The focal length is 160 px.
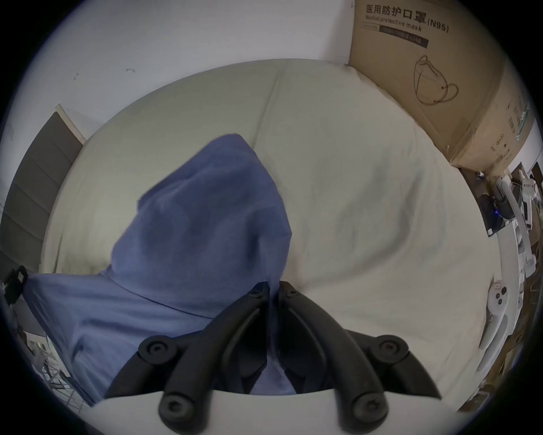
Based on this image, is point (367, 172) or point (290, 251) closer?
point (290, 251)

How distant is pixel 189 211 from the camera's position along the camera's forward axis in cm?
14.3

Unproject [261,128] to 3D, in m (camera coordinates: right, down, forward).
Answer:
(-0.013, -0.120, 0.196)

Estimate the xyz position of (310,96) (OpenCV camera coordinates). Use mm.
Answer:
(71, -223, 236)

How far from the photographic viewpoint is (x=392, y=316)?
0.098 metres

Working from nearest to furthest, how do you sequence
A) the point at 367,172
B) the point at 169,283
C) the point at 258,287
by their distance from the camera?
1. the point at 258,287
2. the point at 169,283
3. the point at 367,172

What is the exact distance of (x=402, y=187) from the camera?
0.149 meters

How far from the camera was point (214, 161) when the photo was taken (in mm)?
162

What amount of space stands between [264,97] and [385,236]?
0.947 feet

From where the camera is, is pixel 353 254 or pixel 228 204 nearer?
pixel 353 254

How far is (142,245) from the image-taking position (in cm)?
13.0

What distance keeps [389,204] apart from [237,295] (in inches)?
6.79

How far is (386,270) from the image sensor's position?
0.115 meters

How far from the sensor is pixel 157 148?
20.5 cm

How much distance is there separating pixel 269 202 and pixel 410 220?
0.154m

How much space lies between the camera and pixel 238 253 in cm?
12.8

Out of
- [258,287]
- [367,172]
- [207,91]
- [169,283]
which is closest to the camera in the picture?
[258,287]

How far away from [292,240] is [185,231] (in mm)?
99

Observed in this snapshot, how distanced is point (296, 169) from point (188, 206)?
0.382ft

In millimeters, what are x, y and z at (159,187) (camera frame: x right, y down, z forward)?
(-136, -37, 162)

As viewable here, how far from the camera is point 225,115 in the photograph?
21.9 centimetres

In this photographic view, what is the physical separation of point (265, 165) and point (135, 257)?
6.81 inches

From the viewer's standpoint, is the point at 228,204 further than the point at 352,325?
Yes
